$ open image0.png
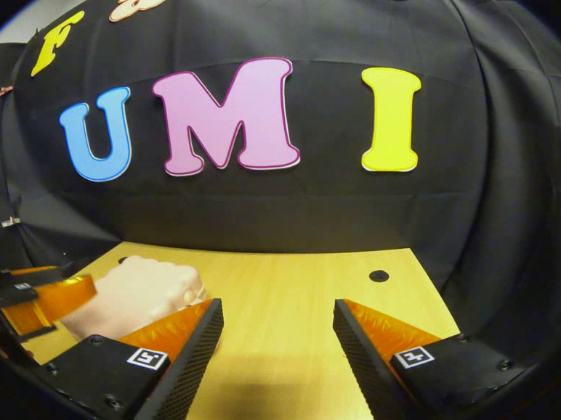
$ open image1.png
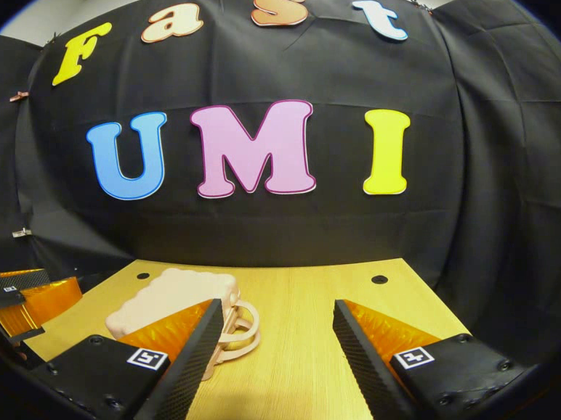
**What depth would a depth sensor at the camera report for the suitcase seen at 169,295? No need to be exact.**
45 cm

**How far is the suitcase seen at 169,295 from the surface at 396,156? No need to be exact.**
78 cm

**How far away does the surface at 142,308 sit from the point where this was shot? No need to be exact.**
38 cm

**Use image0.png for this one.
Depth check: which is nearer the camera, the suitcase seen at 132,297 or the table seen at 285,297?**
the suitcase

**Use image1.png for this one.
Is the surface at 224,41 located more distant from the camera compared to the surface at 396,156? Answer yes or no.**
no

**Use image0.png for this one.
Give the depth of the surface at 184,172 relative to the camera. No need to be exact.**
58 cm

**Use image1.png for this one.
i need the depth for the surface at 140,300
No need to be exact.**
41 cm

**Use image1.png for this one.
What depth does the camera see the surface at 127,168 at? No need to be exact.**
62 cm

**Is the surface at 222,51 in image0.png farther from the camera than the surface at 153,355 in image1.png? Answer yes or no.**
yes

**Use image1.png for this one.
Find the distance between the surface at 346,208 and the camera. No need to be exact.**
73 cm

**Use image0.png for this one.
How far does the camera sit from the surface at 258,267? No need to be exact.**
69 cm

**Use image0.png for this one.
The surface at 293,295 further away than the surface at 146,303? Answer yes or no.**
yes

